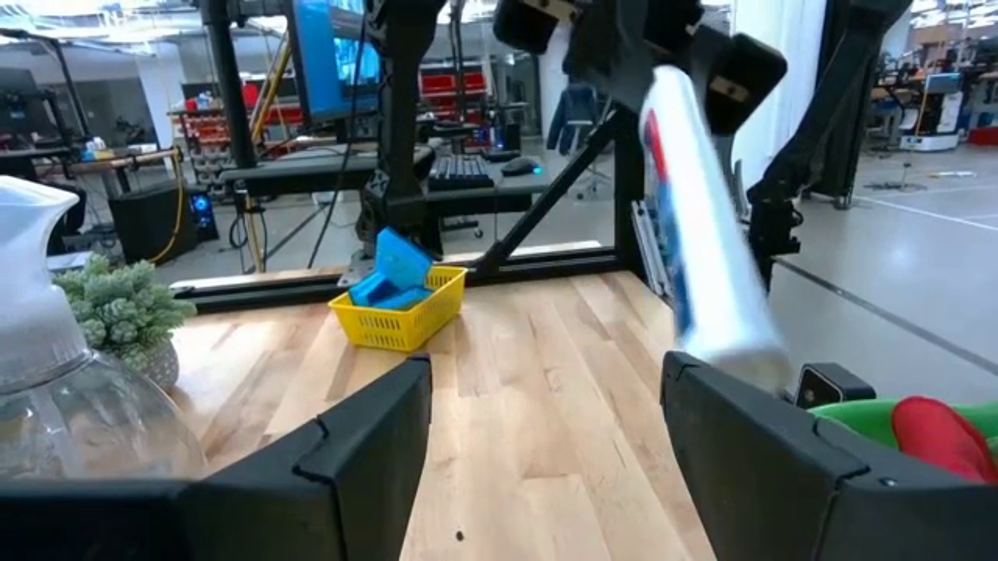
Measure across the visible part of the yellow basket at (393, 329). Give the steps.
Physical size ~ 15.1 cm
Edges: (345, 331), (462, 297)
Apparent size = sqrt((462 - 345)**2 + (331 - 297)**2) = 122 px
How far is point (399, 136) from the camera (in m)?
0.66
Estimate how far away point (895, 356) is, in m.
2.29
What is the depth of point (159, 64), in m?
4.65
